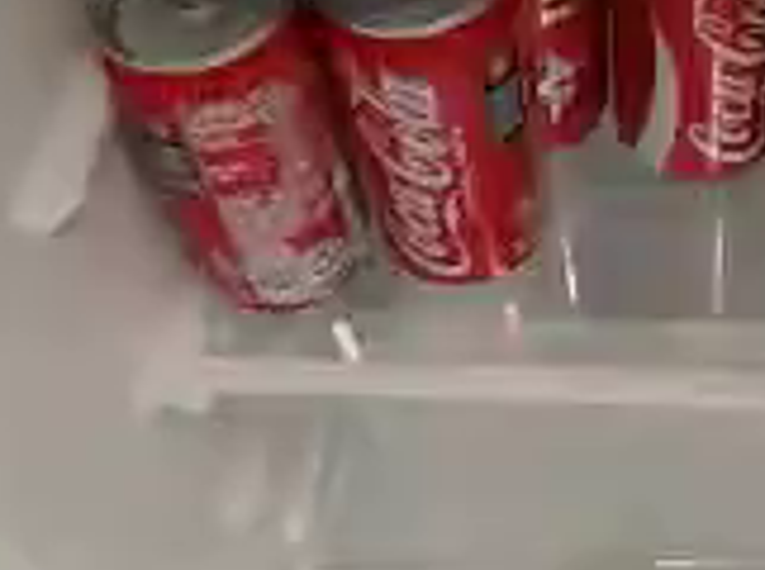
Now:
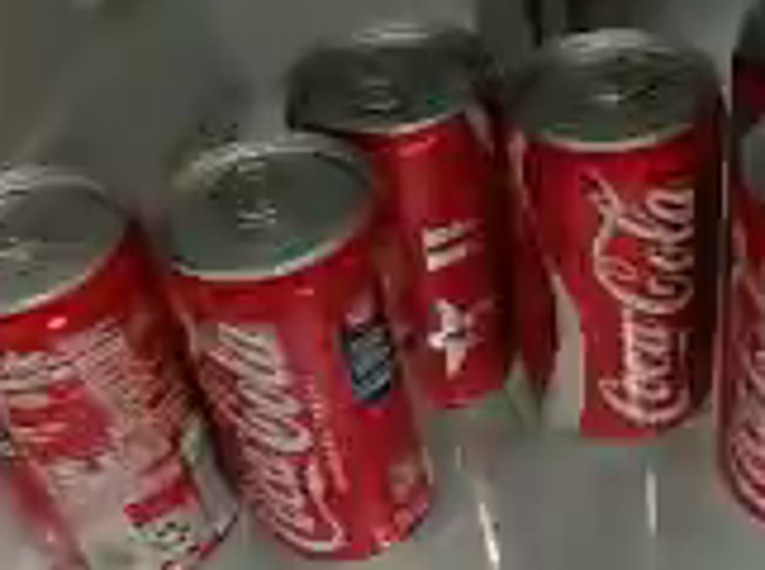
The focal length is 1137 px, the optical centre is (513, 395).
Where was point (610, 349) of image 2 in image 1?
[700, 96]
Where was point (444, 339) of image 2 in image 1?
[550, 87]
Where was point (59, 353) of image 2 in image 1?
[244, 103]
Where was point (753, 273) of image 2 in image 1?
out of view
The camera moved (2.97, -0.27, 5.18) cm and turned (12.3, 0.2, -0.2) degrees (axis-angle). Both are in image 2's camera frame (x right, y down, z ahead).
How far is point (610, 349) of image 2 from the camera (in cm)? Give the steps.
Match in image 1: (700, 96)
Lens distortion: small
With the camera's turn undone = (700, 96) rotated by (-12.3, -0.2, 0.2) degrees = (691, 347)
Shift in x = 691 - 610 = 81 px
Pixels from centre = 691 - 513 = 178 px
Depth = (focal length · move right - pixels from centre · move ahead) / shift = (1137 · 2.97 - 178 · 5.18) / 81 = (3376.89 - 922.04) / 81 = 2454.85 / 81 = 30.3 cm
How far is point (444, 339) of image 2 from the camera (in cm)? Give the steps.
Match in image 1: (550, 87)
Lens distortion: small
With the camera's turn undone = (550, 87) rotated by (-12.3, -0.2, 0.2) degrees = (545, 338)
Shift in x = 545 - 444 = 101 px
Pixels from centre = 545 - 513 = 32 px
Depth = (focal length · move right - pixels from centre · move ahead) / shift = (1137 · 2.97 - 32 · 5.18) / 101 = (3376.89 - 165.76) / 101 = 3211.13 / 101 = 31.8 cm
